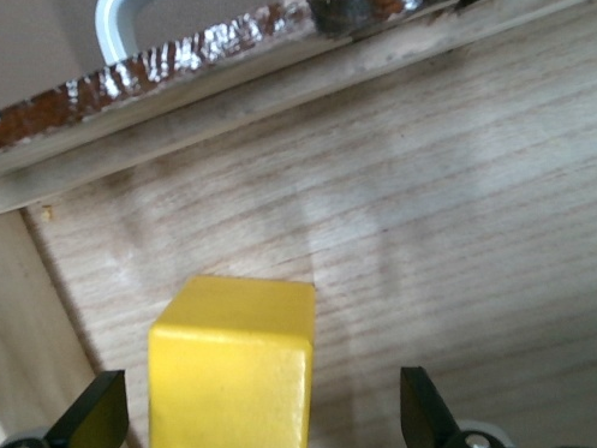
the spot at pixel (187, 435) depth from viewpoint:
5.6 inches
the spot at pixel (332, 42) camera distance:
4.4 inches
camera range gap the spot at pixel (22, 251) over the spot at pixel (240, 396):
1.5 inches
the spot at pixel (465, 214) distance from viewpoint:
6.8 inches
depth of the spot at pixel (303, 380):
5.3 inches
distance camera to the spot at pixel (419, 240):
6.9 inches
real distance the spot at pixel (419, 240) to the spot at pixel (465, 214):
0.8 inches
